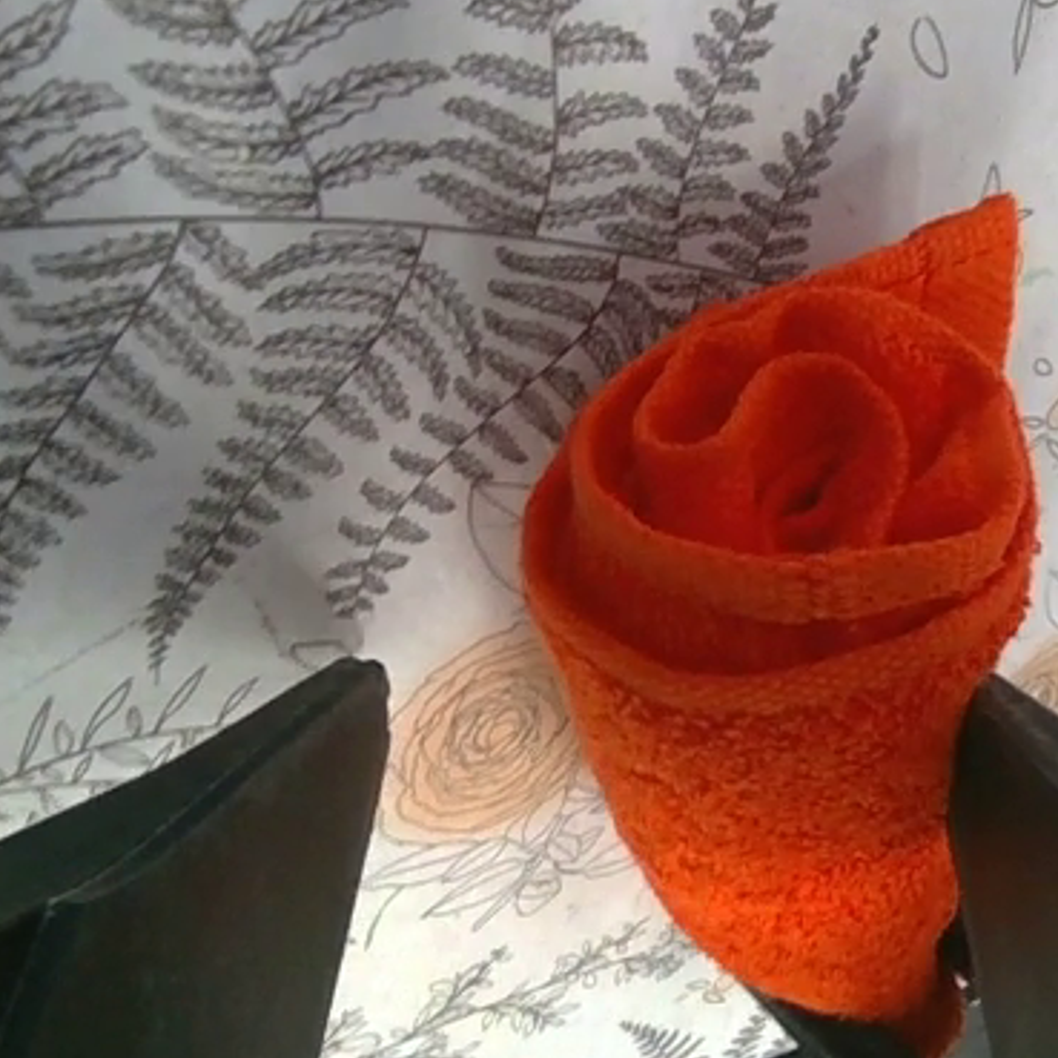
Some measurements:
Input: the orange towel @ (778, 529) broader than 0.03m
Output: Yes
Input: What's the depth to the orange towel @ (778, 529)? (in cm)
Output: 13.0cm
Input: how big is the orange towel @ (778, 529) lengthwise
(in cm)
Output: 8.6cm
